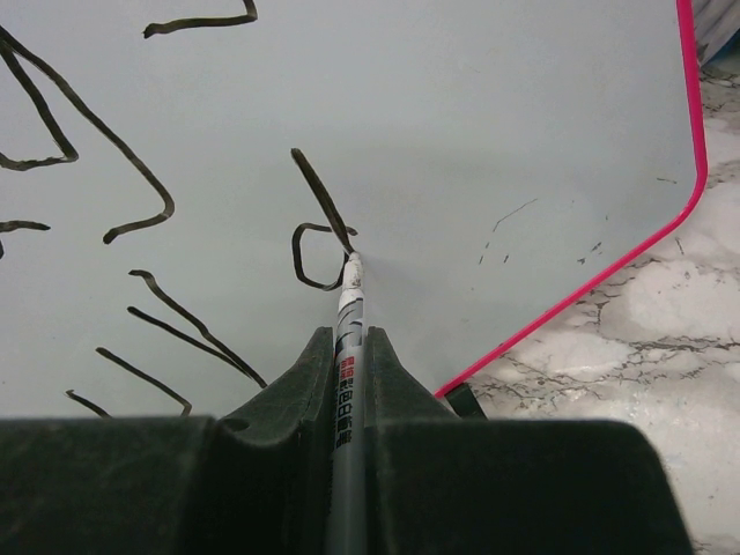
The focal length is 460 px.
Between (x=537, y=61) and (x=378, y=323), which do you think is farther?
(x=378, y=323)

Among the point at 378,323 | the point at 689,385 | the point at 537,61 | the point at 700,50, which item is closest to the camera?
the point at 537,61

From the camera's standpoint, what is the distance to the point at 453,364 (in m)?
0.241

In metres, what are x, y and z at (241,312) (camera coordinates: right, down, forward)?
(-0.055, 0.014, 0.188)

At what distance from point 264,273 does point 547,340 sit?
0.167 meters

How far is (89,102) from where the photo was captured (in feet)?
0.445

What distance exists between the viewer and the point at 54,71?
12.9cm

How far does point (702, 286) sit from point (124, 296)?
28.4cm

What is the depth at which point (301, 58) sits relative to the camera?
0.147m

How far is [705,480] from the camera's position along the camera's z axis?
22.1 centimetres

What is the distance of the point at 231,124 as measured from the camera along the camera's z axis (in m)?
0.150

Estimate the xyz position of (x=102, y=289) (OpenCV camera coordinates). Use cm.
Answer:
(-10.0, 0.4, 16.6)

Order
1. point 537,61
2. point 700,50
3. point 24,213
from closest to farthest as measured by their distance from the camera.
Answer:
point 24,213 < point 537,61 < point 700,50

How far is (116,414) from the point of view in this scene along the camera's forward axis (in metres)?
0.197

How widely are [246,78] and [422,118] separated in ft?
0.209

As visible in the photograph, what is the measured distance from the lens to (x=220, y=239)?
0.170 metres

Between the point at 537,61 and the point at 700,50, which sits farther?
the point at 700,50

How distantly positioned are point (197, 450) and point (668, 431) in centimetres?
26.5

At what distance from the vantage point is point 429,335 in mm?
225

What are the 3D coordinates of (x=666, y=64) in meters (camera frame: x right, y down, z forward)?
(0.122, -0.090, 0.187)

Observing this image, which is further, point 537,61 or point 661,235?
point 661,235

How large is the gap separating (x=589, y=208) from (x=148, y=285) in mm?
196

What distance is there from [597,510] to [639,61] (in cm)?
20.7
